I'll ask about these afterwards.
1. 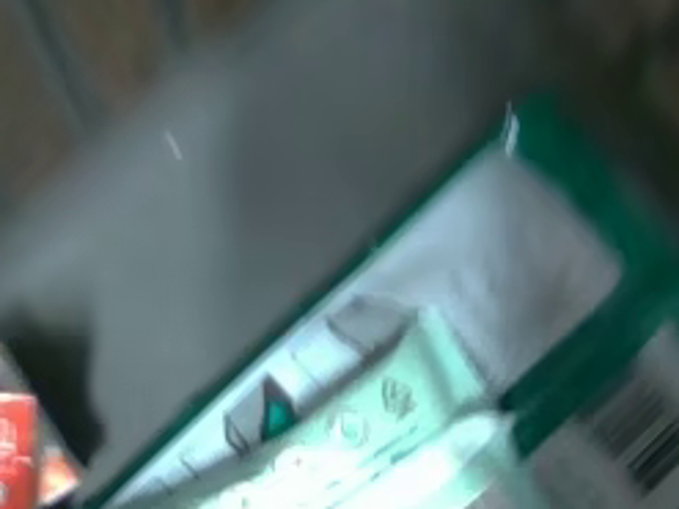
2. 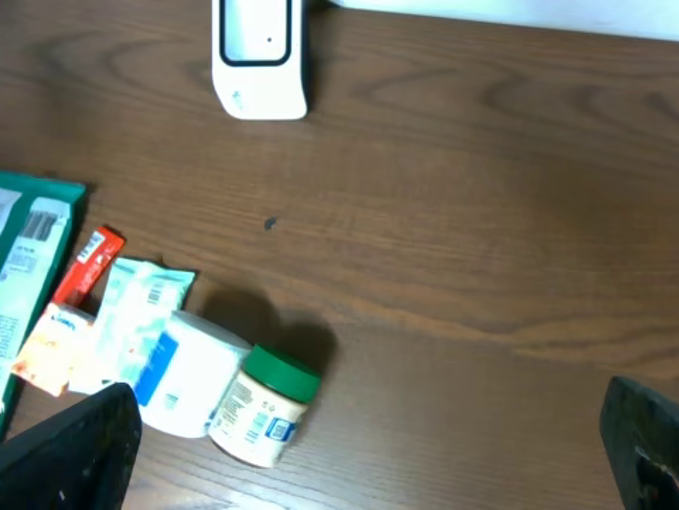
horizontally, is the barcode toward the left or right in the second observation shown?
left
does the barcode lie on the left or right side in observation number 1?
right
